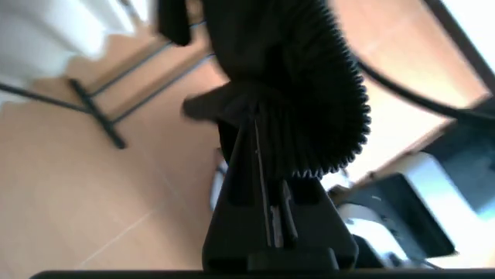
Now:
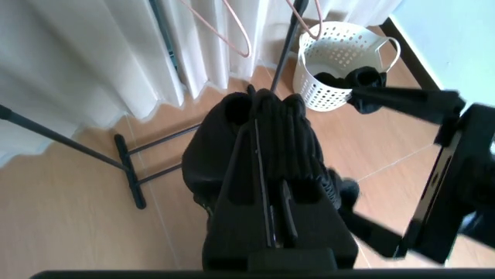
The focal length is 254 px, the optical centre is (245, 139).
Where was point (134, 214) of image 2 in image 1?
[115, 155]
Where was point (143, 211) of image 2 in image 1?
[124, 151]
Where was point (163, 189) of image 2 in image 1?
[139, 125]
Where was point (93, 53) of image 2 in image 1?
out of view
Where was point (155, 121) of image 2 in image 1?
[108, 55]
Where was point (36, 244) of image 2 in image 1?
[30, 203]
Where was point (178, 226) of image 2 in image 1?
[164, 157]
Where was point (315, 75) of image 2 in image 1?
out of view
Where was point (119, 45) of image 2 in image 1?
out of view
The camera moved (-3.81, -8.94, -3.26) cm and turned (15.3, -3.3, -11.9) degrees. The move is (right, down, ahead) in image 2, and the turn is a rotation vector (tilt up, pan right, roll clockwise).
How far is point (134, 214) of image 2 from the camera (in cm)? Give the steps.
Match in image 1: (115, 155)
Lens distortion: small
Corrected for the turn = (115, 155) rotated by (-15.3, 3.3, 11.9) degrees = (121, 197)
Disparity in y = 197 - 214 = -17 px
Pixels from centre = 197 - 139 = 58 px
Depth = (focal length · move down - pixels from centre · move ahead) / disparity = (254 · (-8.94) - 58 · (-3.26)) / (-17) = (-2270.76 - (-189.08)) / (-17) = -2081.68 / (-17) = 122.5 cm
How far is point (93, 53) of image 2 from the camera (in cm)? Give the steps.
Match in image 1: out of view, so can't triangulate
Depth by eye ≈ 82.4 cm
